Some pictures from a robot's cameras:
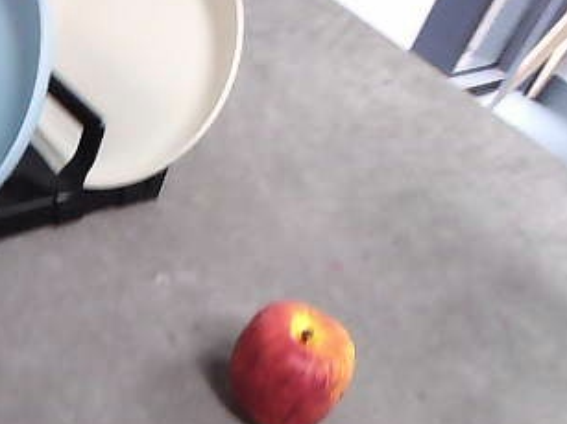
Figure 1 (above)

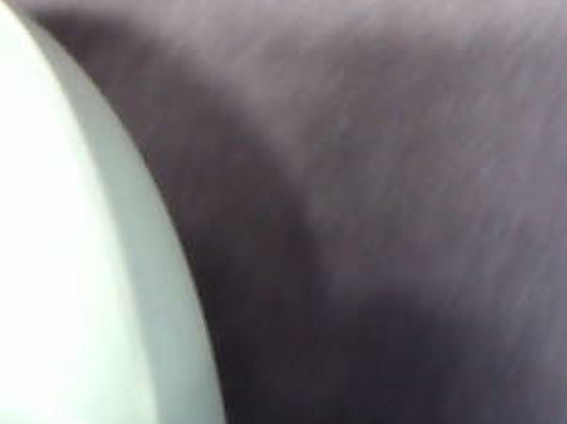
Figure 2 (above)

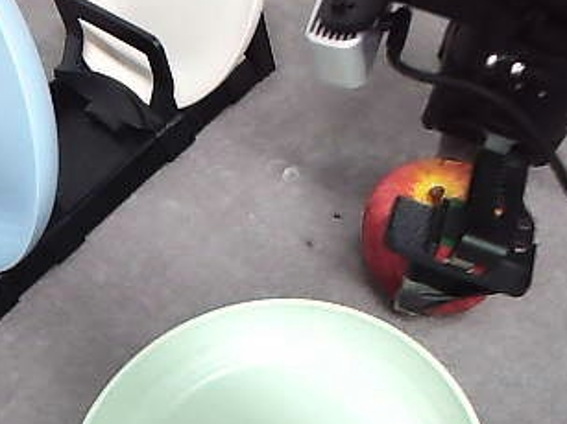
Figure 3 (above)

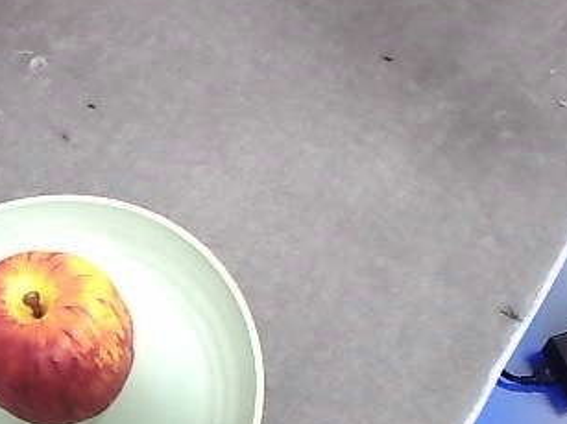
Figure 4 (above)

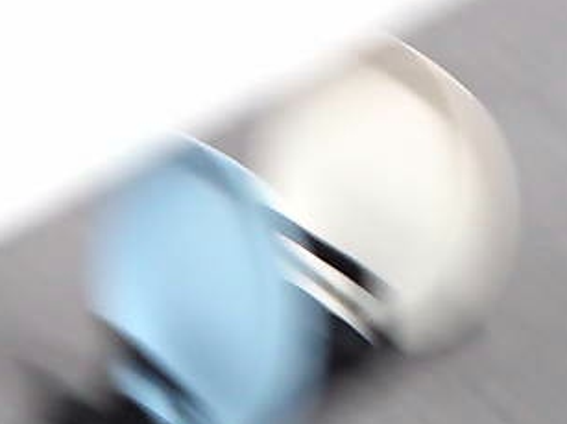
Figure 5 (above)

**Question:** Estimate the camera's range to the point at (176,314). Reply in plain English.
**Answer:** The estimated depth of the point at (176,314) from the camera is 56.4 cm.

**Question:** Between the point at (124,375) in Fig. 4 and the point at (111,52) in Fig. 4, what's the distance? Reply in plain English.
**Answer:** The real-world distance between the point at (124,375) in Fig. 4 and the point at (111,52) in Fig. 4 is approximately 21.6 cm.

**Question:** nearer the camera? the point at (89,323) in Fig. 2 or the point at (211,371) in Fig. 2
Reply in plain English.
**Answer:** Of the point at (89,323) in Fig. 2 and the point at (211,371) in Fig. 2, the one in front from the camera's view is the point at (211,371) in Fig. 2.

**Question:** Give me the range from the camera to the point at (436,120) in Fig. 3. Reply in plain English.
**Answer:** The point at (436,120) in Fig. 3 sits 36.4 cm from the camera.

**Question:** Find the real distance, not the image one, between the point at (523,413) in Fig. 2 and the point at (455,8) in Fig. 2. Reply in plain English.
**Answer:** The point at (455,8) in Fig. 2 lies at a distance from the point at (523,413) in Fig. 2 of about 7.4 cm.

